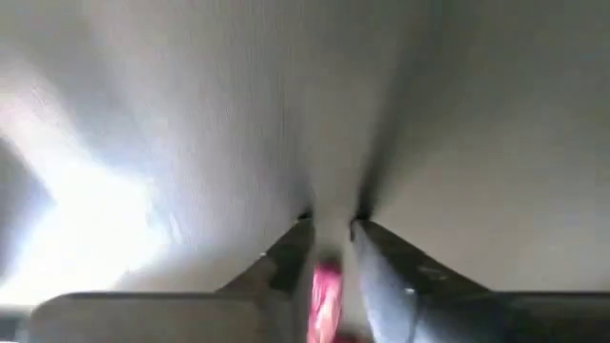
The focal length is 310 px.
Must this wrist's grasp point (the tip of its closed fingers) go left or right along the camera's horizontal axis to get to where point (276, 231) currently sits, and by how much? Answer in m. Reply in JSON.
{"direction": "left", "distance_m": 0.022}

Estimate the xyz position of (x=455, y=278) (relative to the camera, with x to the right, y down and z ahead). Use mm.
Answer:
(30, 21, 63)

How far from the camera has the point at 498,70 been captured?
0.230ft

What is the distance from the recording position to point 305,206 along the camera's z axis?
11.0 centimetres

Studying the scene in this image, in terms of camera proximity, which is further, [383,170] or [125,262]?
[125,262]

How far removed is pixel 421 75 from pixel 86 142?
9.6cm

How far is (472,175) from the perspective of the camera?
98mm

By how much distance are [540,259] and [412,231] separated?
61 mm

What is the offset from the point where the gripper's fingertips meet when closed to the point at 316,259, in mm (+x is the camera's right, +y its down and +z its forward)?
(-6, 17, 21)

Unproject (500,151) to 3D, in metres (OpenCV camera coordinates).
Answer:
(0.055, -0.007, 0.087)

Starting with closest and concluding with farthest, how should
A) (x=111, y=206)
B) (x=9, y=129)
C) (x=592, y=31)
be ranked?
(x=592, y=31) < (x=9, y=129) < (x=111, y=206)

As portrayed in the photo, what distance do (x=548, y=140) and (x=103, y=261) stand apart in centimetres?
18.1

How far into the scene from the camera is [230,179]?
10.2 centimetres

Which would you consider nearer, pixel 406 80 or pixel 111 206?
pixel 406 80

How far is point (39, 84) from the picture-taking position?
3.10 inches

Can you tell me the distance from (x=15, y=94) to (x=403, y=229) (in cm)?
12.8

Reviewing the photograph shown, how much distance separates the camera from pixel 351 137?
0.087m

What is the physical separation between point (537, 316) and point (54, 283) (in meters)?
0.212

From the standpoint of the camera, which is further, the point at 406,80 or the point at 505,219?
the point at 505,219

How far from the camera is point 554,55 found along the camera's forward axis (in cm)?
6.7

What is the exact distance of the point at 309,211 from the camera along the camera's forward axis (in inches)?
4.39

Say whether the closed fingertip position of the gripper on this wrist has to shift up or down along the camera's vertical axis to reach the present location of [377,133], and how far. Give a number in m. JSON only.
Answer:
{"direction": "up", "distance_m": 0.030}

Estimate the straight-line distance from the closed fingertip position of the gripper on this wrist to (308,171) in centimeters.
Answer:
2.5

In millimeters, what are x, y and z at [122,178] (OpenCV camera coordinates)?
(-61, 1, 102)

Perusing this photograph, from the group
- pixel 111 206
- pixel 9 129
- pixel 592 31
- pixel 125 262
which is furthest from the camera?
pixel 125 262

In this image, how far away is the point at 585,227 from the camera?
11.3cm

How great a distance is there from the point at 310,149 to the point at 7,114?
86 mm
